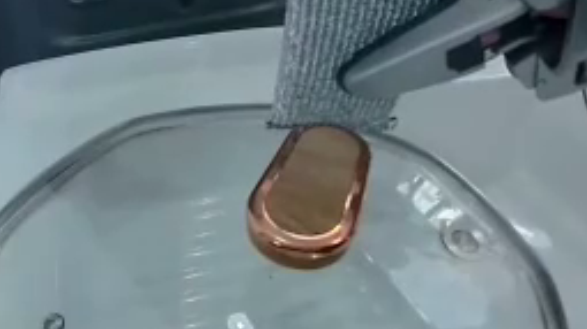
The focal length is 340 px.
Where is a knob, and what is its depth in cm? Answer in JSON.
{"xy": [307, 196], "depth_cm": 11.8}
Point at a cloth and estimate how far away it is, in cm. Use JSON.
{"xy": [348, 24], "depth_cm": 17.7}
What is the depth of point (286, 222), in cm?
10.9
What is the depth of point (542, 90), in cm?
19.3
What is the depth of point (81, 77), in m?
0.283
